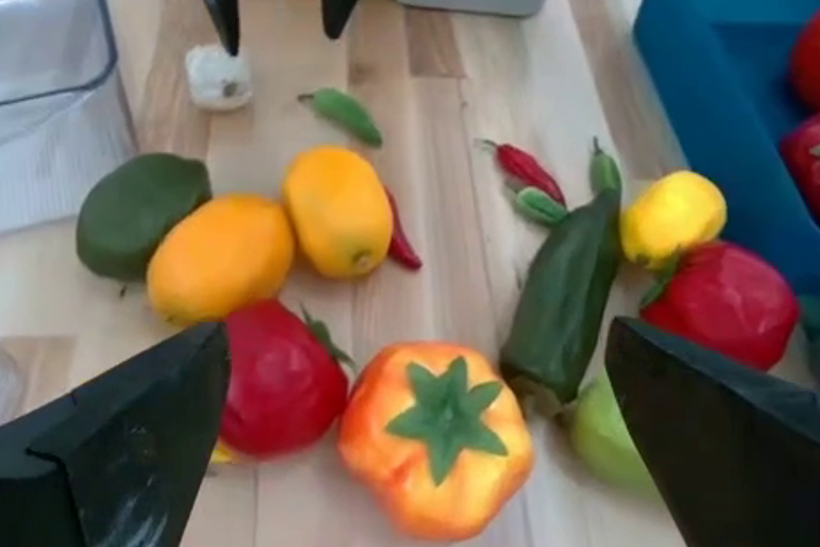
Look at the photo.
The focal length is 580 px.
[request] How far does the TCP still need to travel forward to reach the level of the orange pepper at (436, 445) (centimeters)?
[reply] roughly 8.1cm
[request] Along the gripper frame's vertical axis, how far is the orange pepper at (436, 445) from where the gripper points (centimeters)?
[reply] down by 9.0cm
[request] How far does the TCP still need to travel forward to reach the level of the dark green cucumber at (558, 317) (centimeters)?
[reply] roughly 15.5cm
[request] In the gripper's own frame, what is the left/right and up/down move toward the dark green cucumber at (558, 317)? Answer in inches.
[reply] right by 3.2in; down by 2.9in
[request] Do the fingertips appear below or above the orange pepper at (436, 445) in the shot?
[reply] above
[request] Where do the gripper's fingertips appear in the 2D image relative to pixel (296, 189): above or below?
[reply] below
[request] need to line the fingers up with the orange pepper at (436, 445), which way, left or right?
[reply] right
